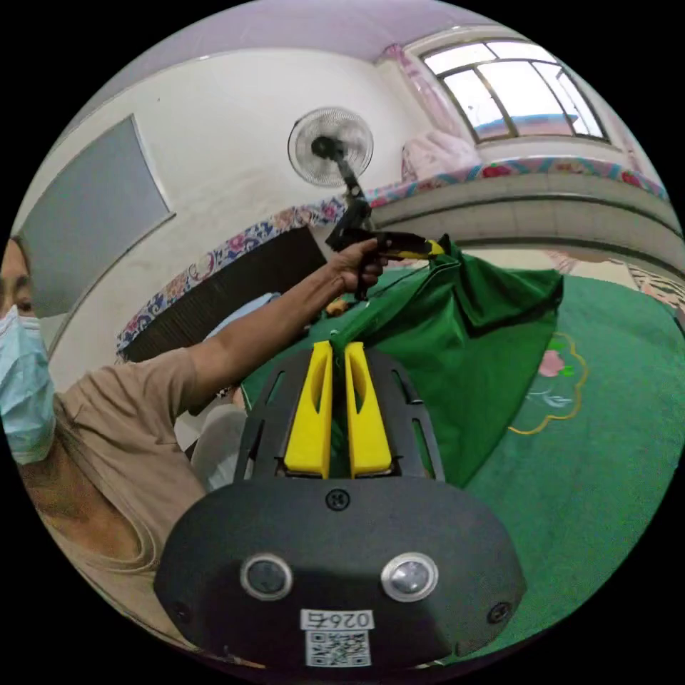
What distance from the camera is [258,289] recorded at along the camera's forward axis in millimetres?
1245

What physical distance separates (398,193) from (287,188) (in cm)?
87.6

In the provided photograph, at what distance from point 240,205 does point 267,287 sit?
70.9 cm

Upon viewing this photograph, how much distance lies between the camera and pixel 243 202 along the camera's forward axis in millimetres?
1166

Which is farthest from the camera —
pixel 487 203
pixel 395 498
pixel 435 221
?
pixel 435 221

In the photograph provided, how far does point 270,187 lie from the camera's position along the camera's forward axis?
1229 mm

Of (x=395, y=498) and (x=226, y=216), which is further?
(x=226, y=216)

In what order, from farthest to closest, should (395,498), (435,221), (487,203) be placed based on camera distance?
(435,221)
(487,203)
(395,498)

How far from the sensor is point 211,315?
3.683 feet

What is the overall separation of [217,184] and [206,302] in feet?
3.057

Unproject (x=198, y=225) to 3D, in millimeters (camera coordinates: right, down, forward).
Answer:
(-1007, -854, 1047)

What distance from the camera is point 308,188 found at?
1368 mm

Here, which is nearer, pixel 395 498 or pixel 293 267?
pixel 395 498

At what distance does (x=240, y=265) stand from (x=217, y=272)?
0.501ft

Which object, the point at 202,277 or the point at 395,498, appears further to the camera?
the point at 202,277

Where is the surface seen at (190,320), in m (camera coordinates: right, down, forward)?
(-0.962, -0.167, 1.057)

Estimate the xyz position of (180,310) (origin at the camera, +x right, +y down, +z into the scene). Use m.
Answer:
(-1.019, -0.224, 1.013)

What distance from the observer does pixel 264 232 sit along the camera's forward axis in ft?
3.869

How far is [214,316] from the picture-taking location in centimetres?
113.2

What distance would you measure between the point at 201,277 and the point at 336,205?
1.188 metres

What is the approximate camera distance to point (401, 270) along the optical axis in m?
0.912

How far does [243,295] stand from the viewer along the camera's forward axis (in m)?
1.203

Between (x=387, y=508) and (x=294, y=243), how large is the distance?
1.530 m
